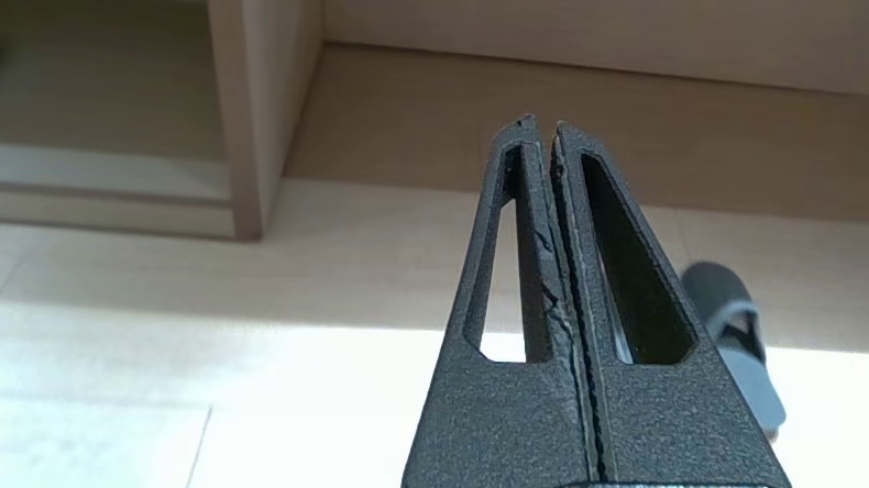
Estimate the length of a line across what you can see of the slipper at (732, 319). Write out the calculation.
Real size ≈ 22.9 cm
Endpoints: (700, 261), (784, 415)
Size in the image = sqrt((784 - 700)^2 + (415 - 261)^2) = 175 px
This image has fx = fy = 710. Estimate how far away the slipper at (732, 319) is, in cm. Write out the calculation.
Distance = focal length * real size / size in the image = 710 * 22.9 / 175 = 92.9 cm
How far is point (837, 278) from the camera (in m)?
1.05
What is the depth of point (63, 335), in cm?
82.2
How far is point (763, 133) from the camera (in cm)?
131.2
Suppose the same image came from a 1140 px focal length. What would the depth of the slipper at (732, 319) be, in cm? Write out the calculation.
Distance = focal length * real size / size in the image = 1140 * 22.9 / 175 = 149.2 cm
